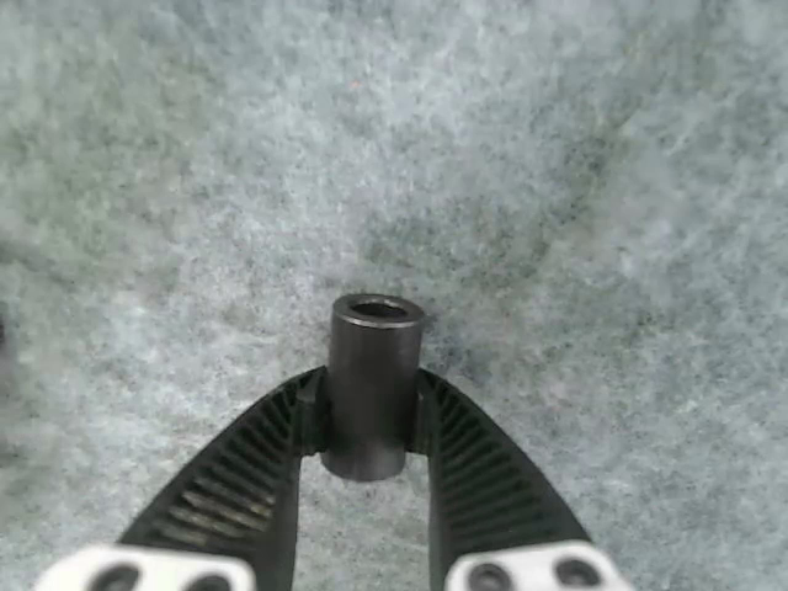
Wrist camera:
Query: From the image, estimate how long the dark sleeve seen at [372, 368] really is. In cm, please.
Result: roughly 3.9 cm
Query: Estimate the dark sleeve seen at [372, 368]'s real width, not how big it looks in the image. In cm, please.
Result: roughly 1.8 cm
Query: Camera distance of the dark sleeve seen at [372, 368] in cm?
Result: roughly 10.7 cm
